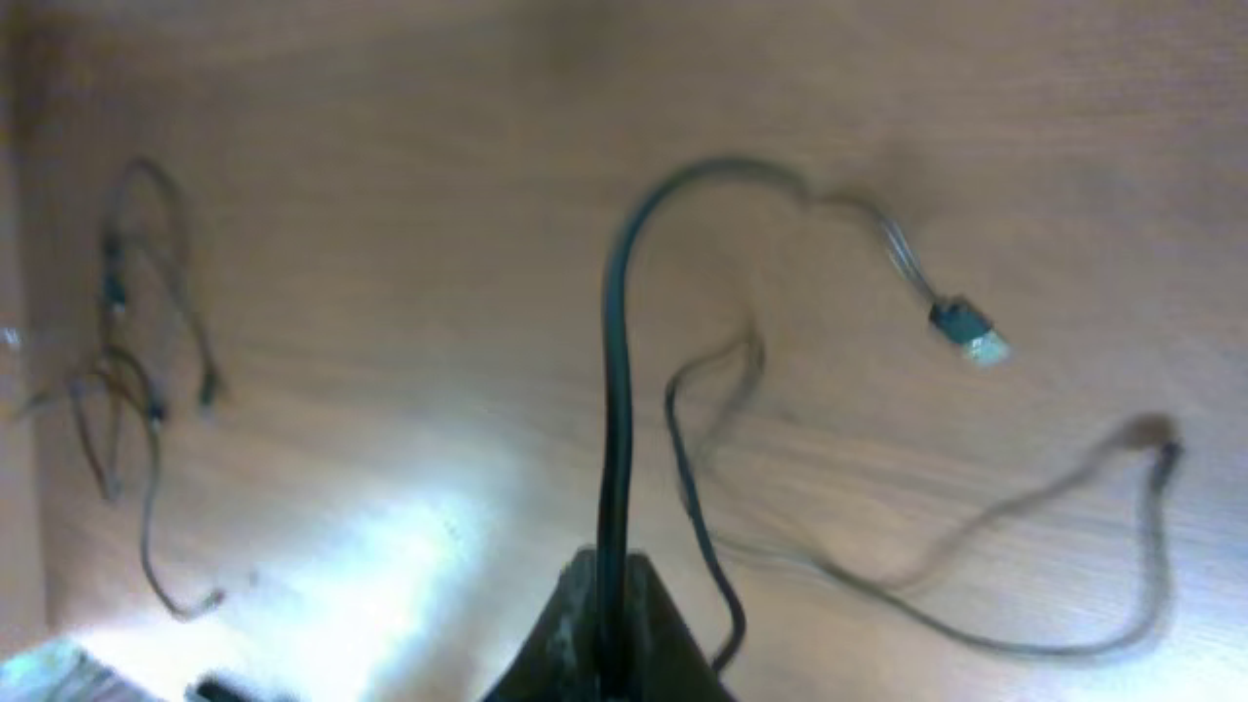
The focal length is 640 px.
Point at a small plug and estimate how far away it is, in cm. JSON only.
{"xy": [960, 320], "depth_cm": 29.2}
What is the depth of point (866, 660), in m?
0.32
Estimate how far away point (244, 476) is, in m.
0.57
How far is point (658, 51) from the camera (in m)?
0.35
